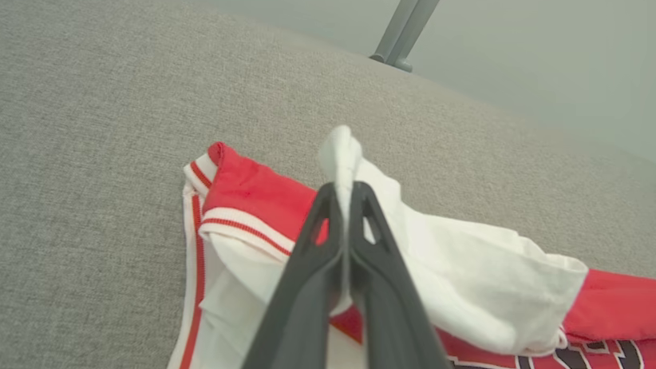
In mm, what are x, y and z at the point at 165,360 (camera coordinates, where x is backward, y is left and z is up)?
(-156, 64, -70)

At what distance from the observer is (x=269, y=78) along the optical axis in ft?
1.001

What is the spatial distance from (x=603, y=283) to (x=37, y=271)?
13.29 inches

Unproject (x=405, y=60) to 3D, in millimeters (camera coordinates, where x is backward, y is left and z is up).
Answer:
(-777, -158, 252)

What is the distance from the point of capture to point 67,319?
0.151 meters

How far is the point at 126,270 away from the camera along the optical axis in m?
0.170

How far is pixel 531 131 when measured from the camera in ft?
1.451

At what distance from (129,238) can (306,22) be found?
0.615 meters

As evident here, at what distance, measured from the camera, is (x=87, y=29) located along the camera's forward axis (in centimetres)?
26.8

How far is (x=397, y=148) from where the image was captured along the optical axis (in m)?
0.302

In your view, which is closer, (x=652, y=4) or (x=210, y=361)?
(x=210, y=361)

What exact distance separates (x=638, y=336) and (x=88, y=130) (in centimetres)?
34.7

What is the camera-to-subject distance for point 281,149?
0.829 ft

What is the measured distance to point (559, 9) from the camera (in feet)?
2.352

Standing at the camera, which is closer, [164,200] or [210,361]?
[210,361]

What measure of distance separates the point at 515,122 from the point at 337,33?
0.403 metres

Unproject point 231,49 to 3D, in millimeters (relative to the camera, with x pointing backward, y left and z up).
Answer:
(-318, 79, 112)

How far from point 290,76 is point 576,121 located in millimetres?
871

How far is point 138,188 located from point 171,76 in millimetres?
102

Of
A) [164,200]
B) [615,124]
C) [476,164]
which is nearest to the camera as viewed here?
[164,200]

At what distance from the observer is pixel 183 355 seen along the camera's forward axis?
0.157m

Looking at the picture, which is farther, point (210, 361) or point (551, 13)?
point (551, 13)

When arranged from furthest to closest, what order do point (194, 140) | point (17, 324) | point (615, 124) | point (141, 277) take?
point (615, 124) > point (194, 140) > point (141, 277) > point (17, 324)
